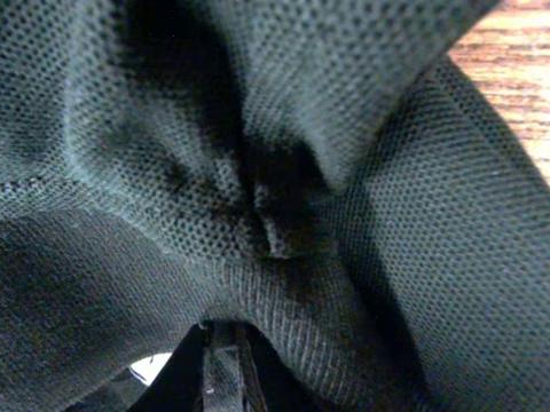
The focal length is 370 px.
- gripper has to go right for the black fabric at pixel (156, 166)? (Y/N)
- N
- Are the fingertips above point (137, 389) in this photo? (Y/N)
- Y
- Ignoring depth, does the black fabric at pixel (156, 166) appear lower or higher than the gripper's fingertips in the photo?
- higher
